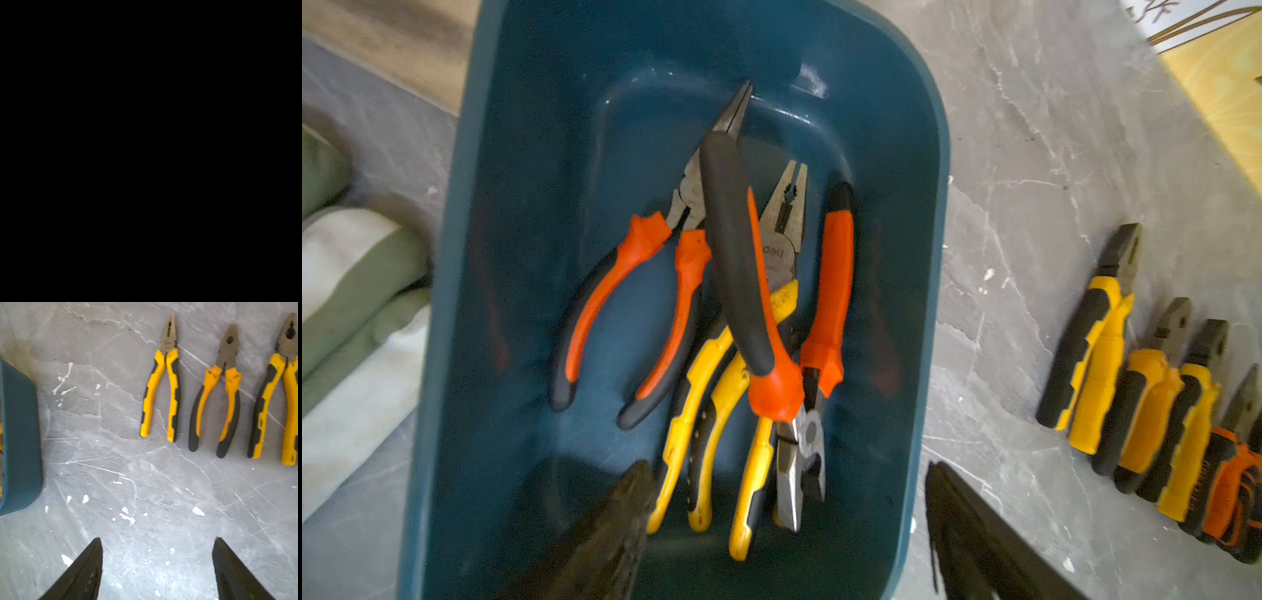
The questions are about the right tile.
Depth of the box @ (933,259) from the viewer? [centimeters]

14.0 centimeters.

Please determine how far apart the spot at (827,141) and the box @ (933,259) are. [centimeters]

9.0 centimeters.

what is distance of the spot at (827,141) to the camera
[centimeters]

18.9 centimeters.

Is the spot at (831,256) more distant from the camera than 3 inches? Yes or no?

Yes.

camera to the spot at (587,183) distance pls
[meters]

0.152 meters.

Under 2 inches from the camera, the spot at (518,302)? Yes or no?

No.

